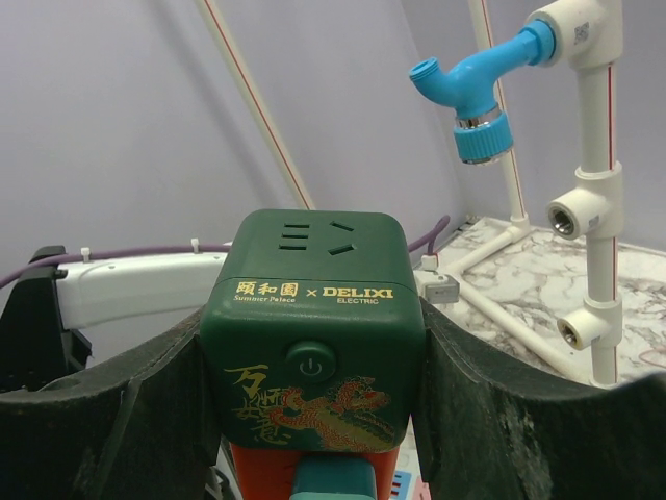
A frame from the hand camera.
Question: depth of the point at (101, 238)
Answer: Roughly 628 millimeters

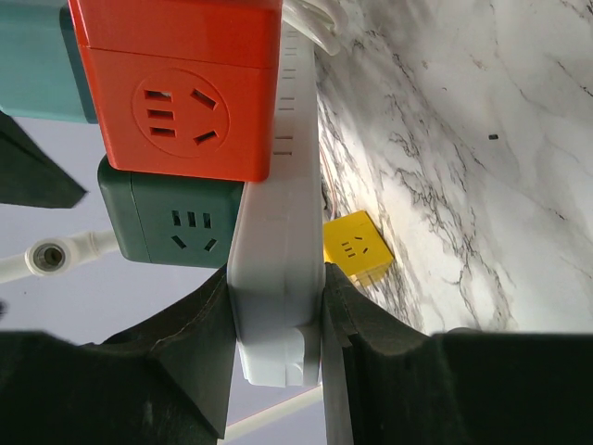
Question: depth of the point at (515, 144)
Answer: Roughly 176 millimeters

